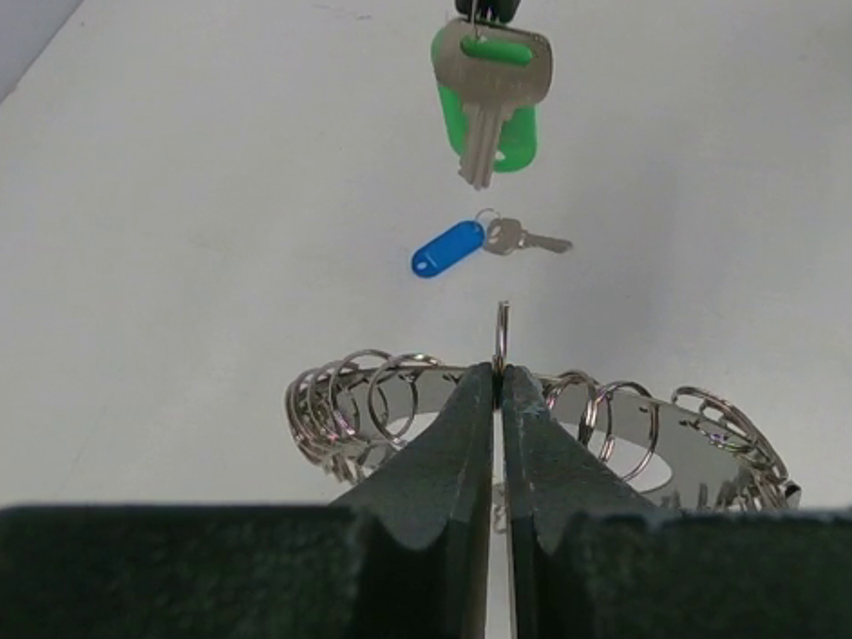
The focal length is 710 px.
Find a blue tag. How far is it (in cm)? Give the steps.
Pixel: (458, 239)
Endpoints: (415, 271), (481, 227)
Apparent size = sqrt((481 - 415)**2 + (271 - 227)**2) = 79 px
Real size ~ 4.7 cm
Depth = focal length * real size / apparent size = 710 * 4.7 / 79 = 42.2 cm
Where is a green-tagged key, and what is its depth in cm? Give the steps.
Pixel: (494, 71)
Endpoints: (443, 109), (547, 89)
Apparent size = sqrt((547 - 443)**2 + (109 - 89)**2) = 106 px
Real size ~ 2.4 cm
Depth = focal length * real size / apparent size = 710 * 2.4 / 106 = 16.1 cm
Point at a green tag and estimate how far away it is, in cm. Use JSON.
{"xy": [520, 134], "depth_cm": 16.3}
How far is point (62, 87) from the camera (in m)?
0.58
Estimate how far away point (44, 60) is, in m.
0.60
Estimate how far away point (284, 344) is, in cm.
41.6
